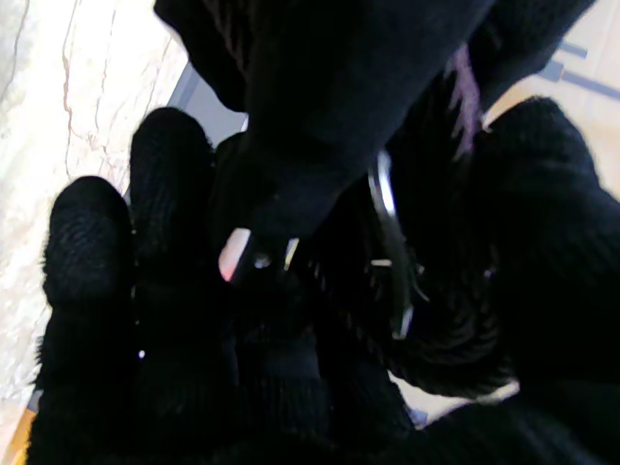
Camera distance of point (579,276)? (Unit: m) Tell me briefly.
Approximately 0.062m.
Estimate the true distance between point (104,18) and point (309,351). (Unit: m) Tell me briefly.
roughly 0.271m
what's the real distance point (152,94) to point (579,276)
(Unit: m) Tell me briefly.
About 0.388m apart.
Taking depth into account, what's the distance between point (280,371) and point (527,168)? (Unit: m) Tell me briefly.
That's roughly 0.063m.
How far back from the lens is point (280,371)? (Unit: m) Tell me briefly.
Point (280,371) sits about 0.090m away.
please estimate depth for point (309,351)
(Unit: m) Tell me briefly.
Point (309,351) sits about 0.095m away.
